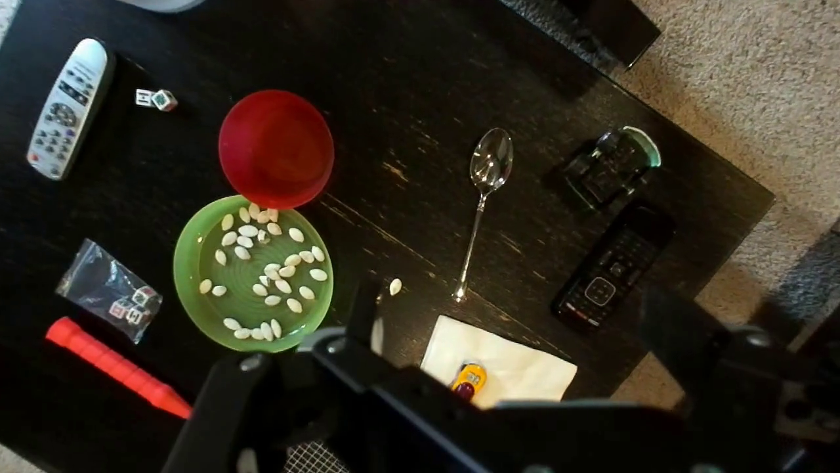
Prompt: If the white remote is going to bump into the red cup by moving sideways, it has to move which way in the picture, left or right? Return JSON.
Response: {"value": "right"}

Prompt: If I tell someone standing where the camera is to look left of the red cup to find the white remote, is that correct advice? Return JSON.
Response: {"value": "yes"}

